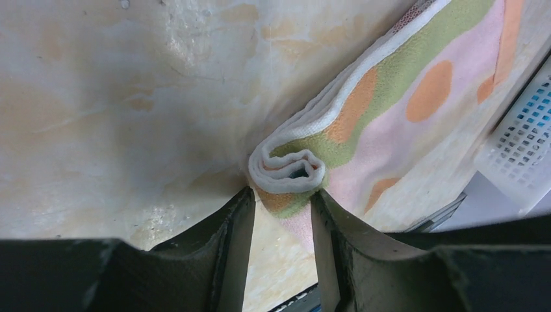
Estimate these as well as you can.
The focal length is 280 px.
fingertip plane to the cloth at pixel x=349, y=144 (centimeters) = 2
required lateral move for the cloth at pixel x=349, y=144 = right
